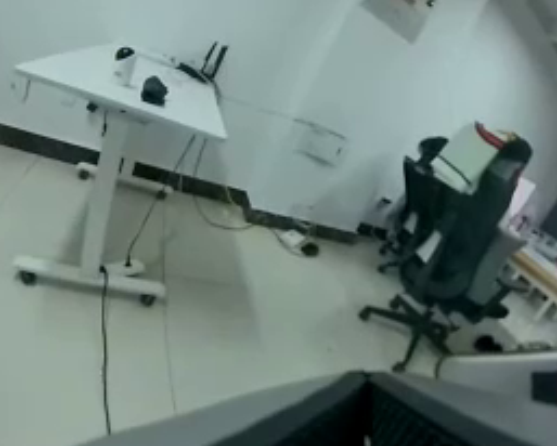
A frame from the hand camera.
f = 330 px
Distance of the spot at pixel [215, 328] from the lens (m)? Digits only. 1.28
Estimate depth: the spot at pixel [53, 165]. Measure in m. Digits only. 1.76
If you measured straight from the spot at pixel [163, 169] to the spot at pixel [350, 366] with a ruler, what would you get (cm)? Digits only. 154
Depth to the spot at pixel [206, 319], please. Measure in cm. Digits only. 131
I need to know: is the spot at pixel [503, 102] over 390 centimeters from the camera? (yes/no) No
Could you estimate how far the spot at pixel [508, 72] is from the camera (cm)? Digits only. 229
